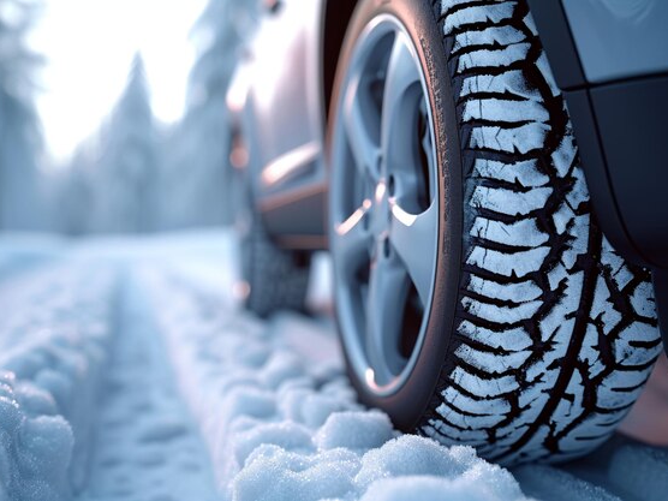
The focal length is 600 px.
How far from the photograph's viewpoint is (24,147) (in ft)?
92.9

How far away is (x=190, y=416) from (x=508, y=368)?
1.10 m

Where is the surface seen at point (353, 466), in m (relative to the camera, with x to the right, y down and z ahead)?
(0.03, 0.38, 1.05)

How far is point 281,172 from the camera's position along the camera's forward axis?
265cm

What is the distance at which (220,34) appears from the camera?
20781mm

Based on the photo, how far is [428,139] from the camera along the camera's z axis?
1.32 meters

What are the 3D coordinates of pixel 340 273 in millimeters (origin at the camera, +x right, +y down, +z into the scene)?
(19, 65, 1701)

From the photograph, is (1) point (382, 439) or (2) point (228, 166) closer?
(1) point (382, 439)

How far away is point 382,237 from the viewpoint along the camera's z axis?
1395mm

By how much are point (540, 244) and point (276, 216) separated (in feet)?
6.76

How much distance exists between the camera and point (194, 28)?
852 inches

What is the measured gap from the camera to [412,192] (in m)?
1.31

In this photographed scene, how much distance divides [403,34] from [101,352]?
164 centimetres

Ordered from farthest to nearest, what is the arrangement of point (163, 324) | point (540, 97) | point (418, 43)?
point (163, 324)
point (418, 43)
point (540, 97)

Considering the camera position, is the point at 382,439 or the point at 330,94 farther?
the point at 330,94

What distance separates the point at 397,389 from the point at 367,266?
0.52m

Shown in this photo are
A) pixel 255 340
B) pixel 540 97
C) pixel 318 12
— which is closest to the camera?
pixel 540 97

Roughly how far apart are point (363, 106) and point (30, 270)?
312 inches

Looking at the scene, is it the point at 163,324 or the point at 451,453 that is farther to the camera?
the point at 163,324

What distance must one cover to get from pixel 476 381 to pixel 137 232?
42.2m

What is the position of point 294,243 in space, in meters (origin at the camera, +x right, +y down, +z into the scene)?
(-0.19, -0.04, 2.99)

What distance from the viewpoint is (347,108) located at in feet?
5.27

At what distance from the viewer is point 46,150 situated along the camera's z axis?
34.6m
